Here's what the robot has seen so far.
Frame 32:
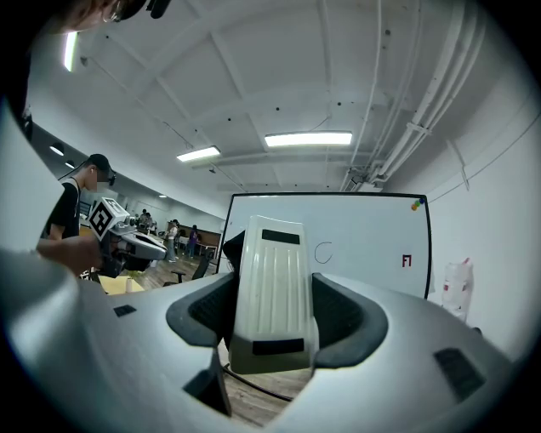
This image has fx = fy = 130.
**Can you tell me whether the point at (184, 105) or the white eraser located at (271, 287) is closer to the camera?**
the white eraser located at (271, 287)

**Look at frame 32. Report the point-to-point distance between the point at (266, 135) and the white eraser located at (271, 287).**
2.115 metres

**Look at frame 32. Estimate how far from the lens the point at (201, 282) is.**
0.066 metres

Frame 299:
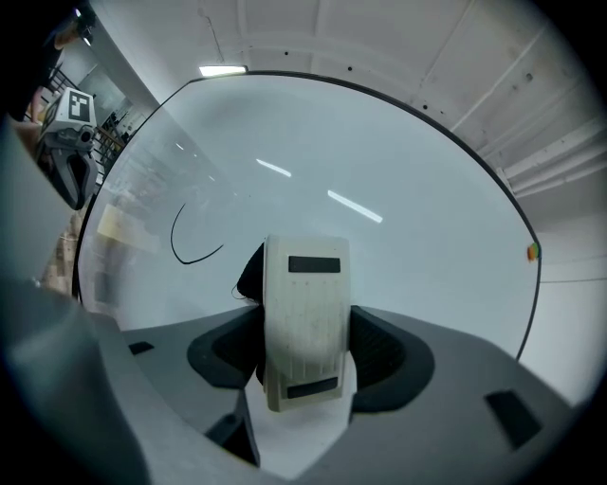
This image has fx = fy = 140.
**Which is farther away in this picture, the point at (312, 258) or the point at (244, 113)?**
the point at (244, 113)

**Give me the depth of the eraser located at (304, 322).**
0.075 metres

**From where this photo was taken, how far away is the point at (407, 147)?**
0.147 metres

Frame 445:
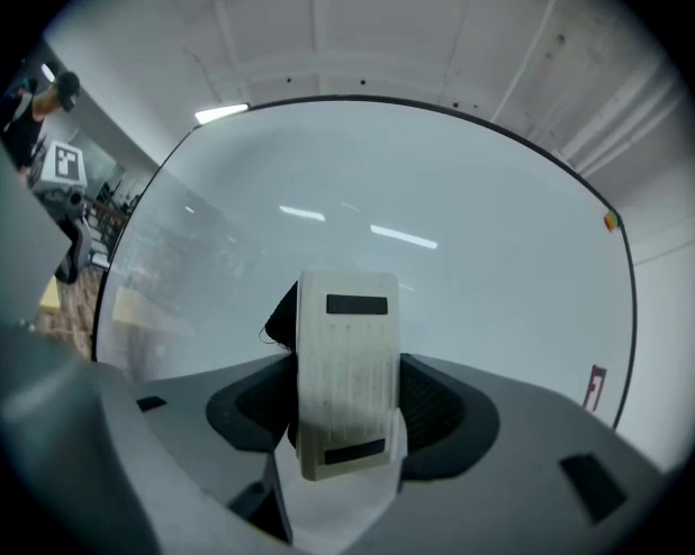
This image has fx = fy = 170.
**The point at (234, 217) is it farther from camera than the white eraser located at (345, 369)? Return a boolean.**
true

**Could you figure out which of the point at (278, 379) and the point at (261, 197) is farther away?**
the point at (261, 197)

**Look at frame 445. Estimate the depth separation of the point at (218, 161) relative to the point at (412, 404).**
0.147 metres

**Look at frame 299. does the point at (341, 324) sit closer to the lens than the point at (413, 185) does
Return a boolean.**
true

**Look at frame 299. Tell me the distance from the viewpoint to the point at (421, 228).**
0.131 metres

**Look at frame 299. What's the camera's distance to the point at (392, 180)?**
0.140 metres

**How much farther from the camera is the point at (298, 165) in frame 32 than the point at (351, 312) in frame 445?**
3.445 metres

